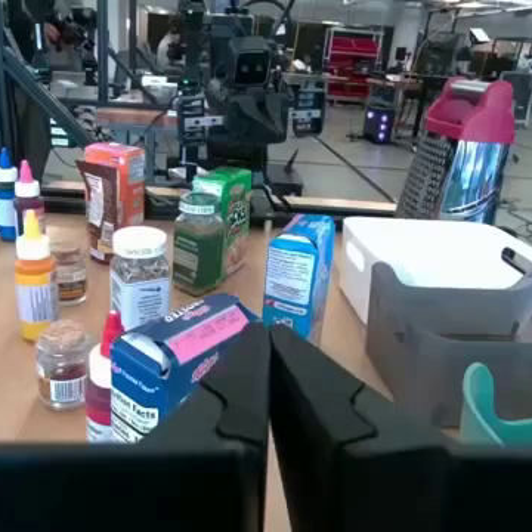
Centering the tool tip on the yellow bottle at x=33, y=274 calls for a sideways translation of 17 centimeters to the left.
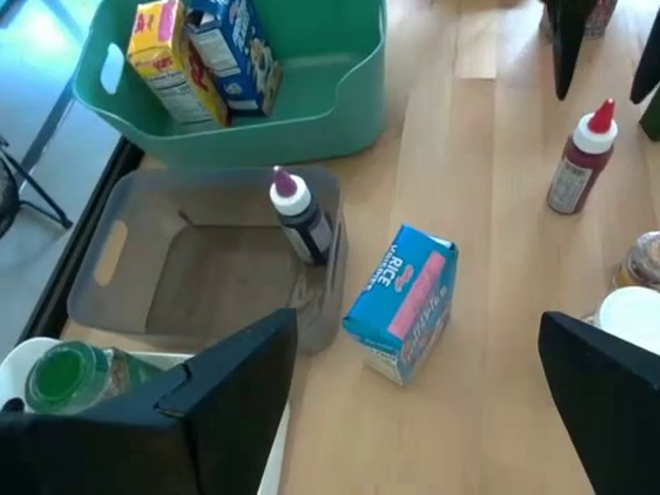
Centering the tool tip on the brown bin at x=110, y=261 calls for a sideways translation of 23 centimeters to the left.
